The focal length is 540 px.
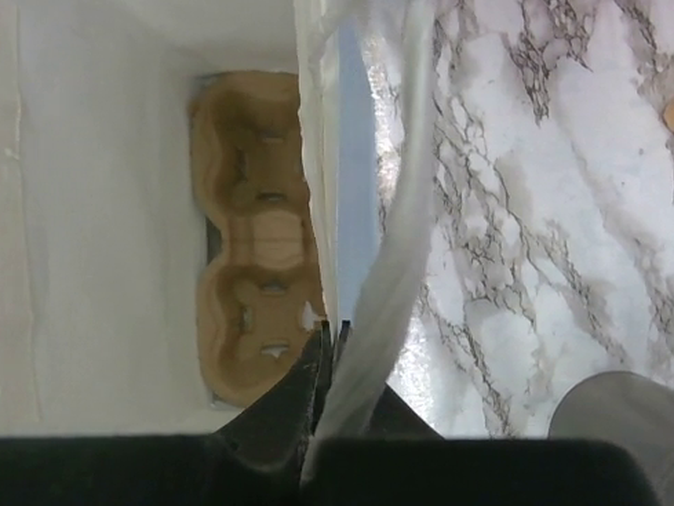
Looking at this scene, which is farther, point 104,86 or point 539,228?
point 539,228

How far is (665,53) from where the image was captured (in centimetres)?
40.5

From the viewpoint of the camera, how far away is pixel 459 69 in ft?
1.342

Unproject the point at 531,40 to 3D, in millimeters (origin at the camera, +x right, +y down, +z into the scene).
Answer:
(148, -161, 408)

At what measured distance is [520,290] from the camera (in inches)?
15.91

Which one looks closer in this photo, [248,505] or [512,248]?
[248,505]

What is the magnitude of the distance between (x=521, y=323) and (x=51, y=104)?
332mm

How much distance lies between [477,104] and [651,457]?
10.43 inches

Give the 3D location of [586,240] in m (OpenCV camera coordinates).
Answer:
(0.190, -0.009, 0.403)

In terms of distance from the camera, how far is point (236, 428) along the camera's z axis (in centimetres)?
8.3

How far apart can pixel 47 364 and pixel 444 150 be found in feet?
0.978

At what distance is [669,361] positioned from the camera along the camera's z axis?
0.399 meters

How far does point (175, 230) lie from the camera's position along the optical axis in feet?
1.063

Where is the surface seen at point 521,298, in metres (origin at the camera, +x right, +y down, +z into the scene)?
(0.140, 0.035, 0.404)

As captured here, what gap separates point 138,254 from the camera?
0.288 meters

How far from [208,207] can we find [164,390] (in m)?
0.116

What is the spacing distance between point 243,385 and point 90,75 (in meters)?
0.194

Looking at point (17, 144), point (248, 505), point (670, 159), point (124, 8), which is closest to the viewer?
point (248, 505)

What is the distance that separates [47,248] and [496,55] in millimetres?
335

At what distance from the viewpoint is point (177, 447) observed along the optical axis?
34 mm

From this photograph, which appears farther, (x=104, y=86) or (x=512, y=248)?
(x=512, y=248)

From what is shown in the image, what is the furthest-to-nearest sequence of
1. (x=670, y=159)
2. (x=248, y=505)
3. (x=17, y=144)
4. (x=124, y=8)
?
(x=670, y=159)
(x=124, y=8)
(x=17, y=144)
(x=248, y=505)

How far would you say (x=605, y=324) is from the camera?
15.81 inches
